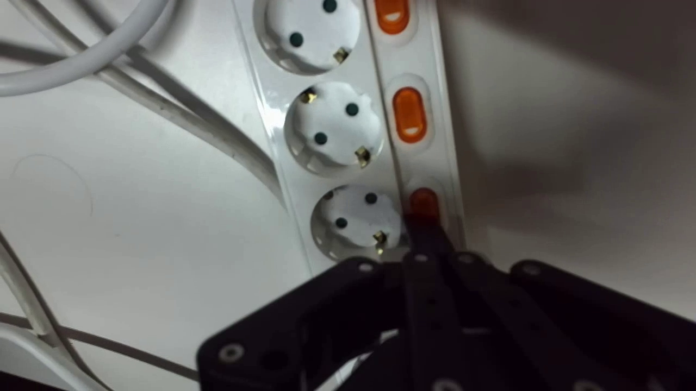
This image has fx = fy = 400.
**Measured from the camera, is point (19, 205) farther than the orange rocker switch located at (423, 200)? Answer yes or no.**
yes

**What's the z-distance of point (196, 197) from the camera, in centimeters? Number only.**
21.4

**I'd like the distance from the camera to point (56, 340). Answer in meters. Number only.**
0.250

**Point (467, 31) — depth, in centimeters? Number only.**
17.8

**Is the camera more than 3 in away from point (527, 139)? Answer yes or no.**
yes

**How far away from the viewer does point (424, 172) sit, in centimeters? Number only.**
16.6

